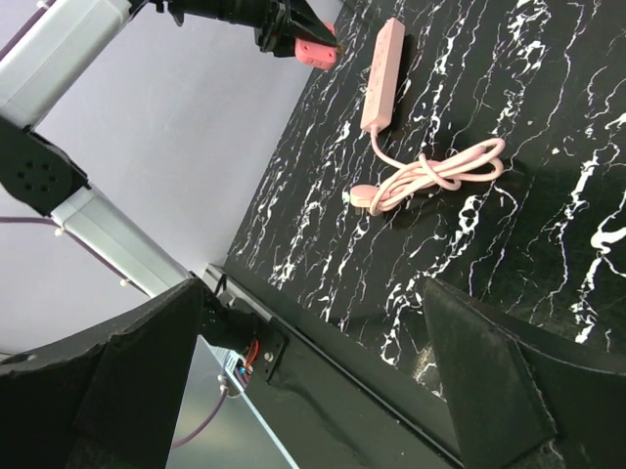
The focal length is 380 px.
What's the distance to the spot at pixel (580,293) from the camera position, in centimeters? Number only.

29.9

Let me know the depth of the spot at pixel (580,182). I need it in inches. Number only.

13.0

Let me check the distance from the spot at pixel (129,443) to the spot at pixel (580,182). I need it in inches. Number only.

14.9

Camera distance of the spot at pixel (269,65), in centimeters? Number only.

86.9

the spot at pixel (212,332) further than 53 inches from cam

No

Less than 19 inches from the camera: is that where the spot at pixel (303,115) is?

No

